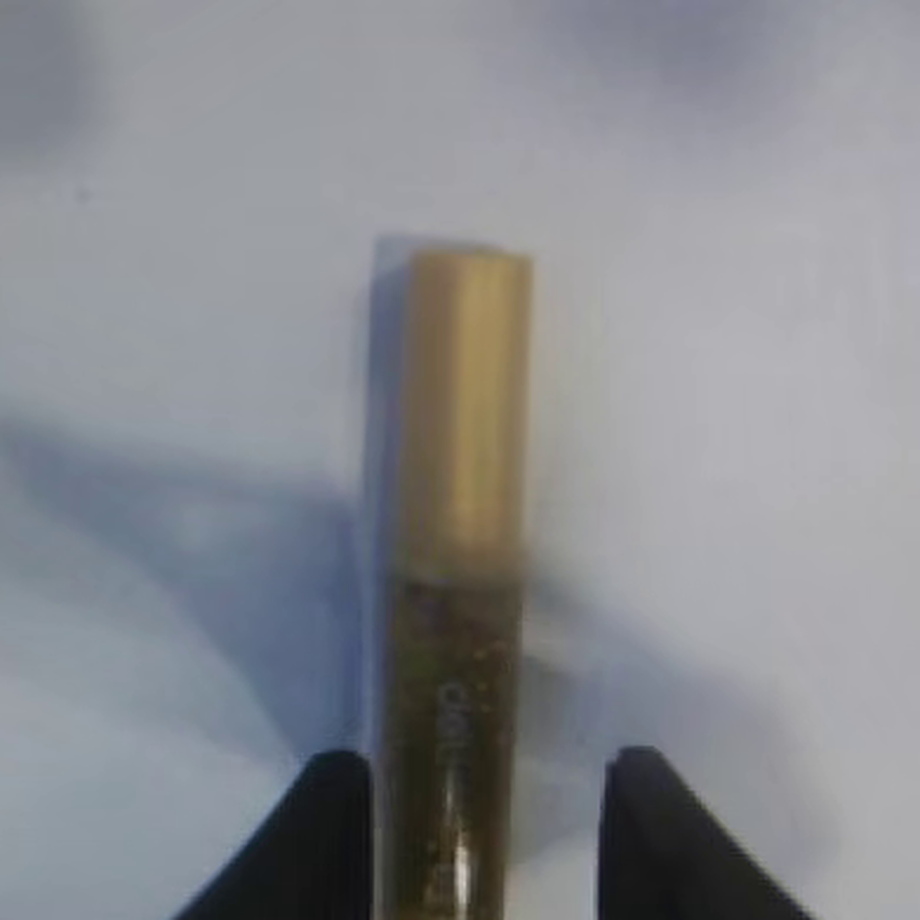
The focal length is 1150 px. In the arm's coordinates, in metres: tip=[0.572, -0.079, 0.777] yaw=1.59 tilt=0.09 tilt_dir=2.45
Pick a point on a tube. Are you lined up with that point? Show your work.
Tube: pixel (455, 610)
Where the gripper would land: (489, 830)
Gap right in the picture ≈ -0.004 m
Gap up in the picture ≈ 0.024 m
Picture right, in the arm's axes = (cos(yaw), sin(yaw)) = (cos(1.59), sin(1.59)) = (-0.019, 1.000)
Picture up, in the arm's axes = (-sin(yaw), cos(yaw)) = (-1.000, -0.019)
Move = gap right × picture right + gap up × picture up = -0.004 × (-0.019, 1.000) + 0.024 × (-1.000, -0.019) = (-0.024, -0.004) m
New position = tip + move = (0.572, -0.079) + (-0.024, -0.004) = (0.548, -0.083) m
Length of the move = √((-0.024)² + (-0.004)²) = 0.024 m
Lined up (within 0.02 m)? 0.024 ≥ 0.02, so no
